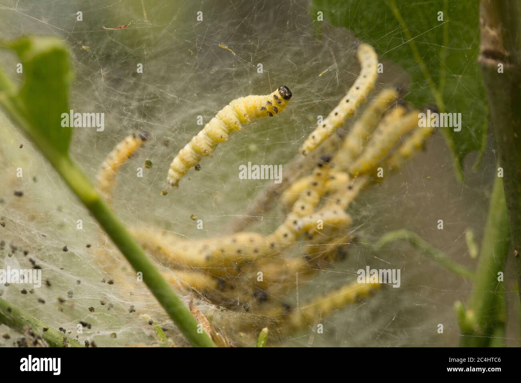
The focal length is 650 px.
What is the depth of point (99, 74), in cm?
10.0
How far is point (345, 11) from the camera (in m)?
0.092
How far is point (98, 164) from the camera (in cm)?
9.8
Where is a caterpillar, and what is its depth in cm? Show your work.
Location: (226, 128)
Endpoints: (168, 175), (286, 86)
Size in pixels = √((286 − 168)² + (175 − 86)²) = 148 px
Actual size ≈ 2.0 cm
Distance = focal length × actual size / size in pixels = 650 × 2.0 / 148 = 8.8 cm
